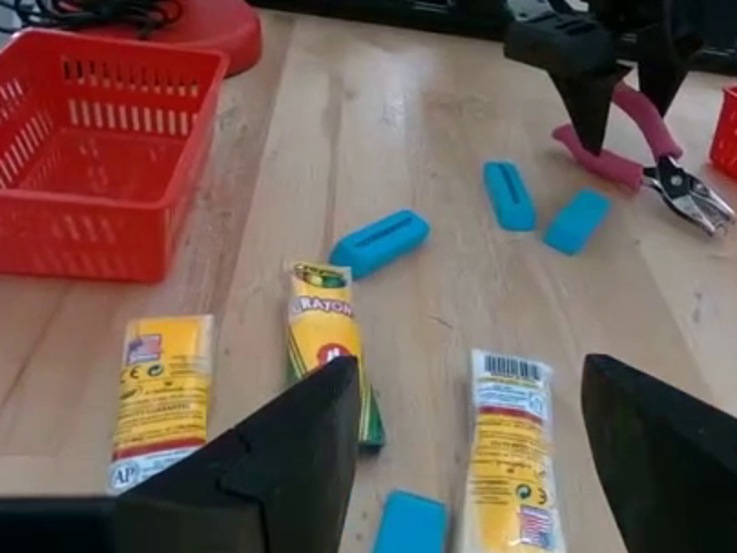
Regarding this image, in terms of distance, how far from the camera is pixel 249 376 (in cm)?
25.6

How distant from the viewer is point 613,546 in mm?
214

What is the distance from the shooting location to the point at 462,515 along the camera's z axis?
0.204 m

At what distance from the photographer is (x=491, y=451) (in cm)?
21.8

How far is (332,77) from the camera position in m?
0.474

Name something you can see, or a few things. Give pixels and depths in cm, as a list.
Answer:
- blue block [411, 548]: 19.8 cm

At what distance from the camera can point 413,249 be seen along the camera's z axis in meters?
0.327

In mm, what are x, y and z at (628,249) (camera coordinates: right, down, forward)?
(160, -17, 352)

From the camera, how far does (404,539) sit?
199 millimetres

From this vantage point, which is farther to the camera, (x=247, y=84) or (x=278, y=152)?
(x=247, y=84)

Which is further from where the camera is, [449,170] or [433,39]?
[433,39]

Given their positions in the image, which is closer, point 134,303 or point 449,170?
point 134,303

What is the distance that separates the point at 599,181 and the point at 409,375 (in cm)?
23.1

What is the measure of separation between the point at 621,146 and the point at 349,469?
42.5cm

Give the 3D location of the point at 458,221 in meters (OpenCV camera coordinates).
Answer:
(0.055, -0.033, 0.354)

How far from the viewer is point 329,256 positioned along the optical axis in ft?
1.041
